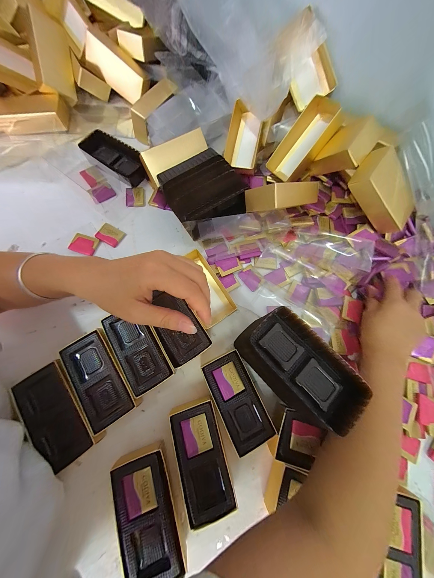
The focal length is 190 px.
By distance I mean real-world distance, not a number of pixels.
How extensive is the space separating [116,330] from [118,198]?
25.2cm

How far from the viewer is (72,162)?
37.0cm

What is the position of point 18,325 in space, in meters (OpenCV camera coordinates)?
(-0.296, 0.054, 0.283)

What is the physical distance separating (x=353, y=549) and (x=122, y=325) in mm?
303

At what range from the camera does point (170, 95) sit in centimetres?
37.2

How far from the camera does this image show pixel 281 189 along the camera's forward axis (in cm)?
24.9

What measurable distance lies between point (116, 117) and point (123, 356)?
50.5 cm

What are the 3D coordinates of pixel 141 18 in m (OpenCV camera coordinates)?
(-0.156, -0.559, 0.393)

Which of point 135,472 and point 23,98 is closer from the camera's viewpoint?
point 135,472

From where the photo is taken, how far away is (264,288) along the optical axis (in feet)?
1.065

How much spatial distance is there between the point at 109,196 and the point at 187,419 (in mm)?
396

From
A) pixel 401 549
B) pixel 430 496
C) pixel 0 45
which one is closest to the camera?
pixel 401 549

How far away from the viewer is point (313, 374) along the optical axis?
19.6 cm

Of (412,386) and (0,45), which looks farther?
(0,45)

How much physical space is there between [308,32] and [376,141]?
0.623ft

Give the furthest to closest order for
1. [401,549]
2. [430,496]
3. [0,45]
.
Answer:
1. [0,45]
2. [430,496]
3. [401,549]

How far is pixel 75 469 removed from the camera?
234mm

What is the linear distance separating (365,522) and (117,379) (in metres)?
0.278

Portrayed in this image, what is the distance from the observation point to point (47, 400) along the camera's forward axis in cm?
23.7

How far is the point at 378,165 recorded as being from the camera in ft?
0.823

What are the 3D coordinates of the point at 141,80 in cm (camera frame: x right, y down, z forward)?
(-15.0, -41.5, 37.8)

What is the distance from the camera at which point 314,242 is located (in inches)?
13.35
